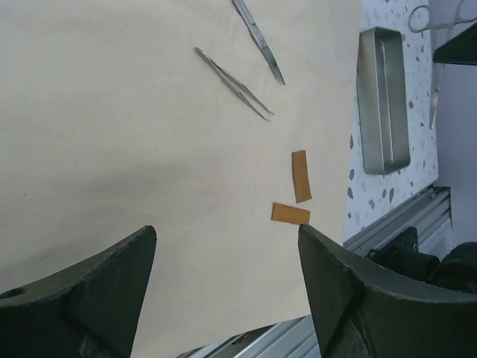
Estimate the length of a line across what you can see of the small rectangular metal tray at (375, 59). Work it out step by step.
True size: about 20.7 cm
Edge pixels: (377, 27), (387, 173)
Size in the image = sqrt((387 - 377)^2 + (173 - 27)^2) = 146 px
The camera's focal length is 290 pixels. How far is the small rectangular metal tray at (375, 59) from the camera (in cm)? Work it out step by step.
Depth = focal length * true size / size in the image = 290 * 20.7 / 146 = 41.1 cm
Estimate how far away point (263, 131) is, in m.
0.293
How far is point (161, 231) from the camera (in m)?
0.230
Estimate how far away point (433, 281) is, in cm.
38.6
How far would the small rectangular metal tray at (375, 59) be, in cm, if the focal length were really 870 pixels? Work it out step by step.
Depth = focal length * true size / size in the image = 870 * 20.7 / 146 = 123.3 cm
